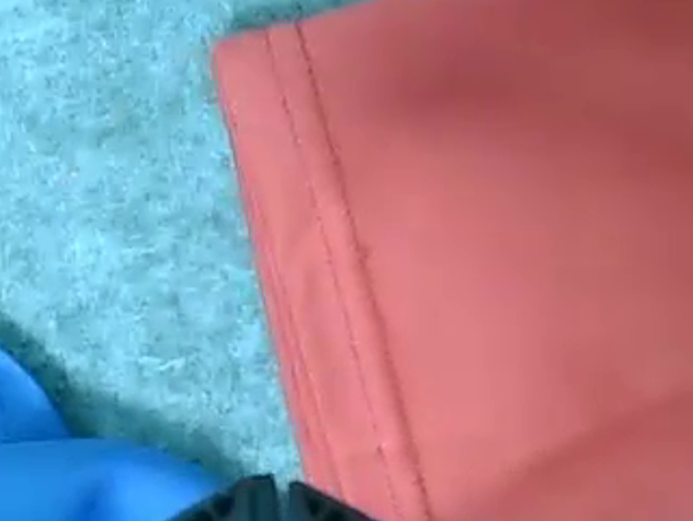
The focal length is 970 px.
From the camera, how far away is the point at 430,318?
0.700ft

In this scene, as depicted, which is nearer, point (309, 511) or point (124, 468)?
point (309, 511)

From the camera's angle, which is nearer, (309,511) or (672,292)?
(309,511)

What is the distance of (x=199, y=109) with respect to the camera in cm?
21.6

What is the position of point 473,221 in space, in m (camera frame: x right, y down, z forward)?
(0.027, -0.008, 0.208)

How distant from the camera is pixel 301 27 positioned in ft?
0.682

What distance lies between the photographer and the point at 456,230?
0.683 feet

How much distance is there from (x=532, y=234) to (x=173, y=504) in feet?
0.317

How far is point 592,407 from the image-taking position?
210mm

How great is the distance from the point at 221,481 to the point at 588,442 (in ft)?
0.270

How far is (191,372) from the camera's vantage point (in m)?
0.221

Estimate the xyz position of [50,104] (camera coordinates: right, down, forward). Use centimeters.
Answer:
(-6.5, -3.4, 21.8)

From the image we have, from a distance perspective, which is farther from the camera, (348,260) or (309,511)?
(348,260)

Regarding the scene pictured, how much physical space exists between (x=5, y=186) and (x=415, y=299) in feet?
0.312

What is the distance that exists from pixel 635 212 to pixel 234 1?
9.7 centimetres

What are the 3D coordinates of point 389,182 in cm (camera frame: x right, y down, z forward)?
(0.9, -1.6, 20.8)

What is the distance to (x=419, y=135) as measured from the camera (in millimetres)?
207

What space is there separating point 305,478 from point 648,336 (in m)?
0.082

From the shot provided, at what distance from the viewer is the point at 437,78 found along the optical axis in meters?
0.207

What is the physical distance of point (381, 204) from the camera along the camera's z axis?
0.209m

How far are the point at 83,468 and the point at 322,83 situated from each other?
96 mm
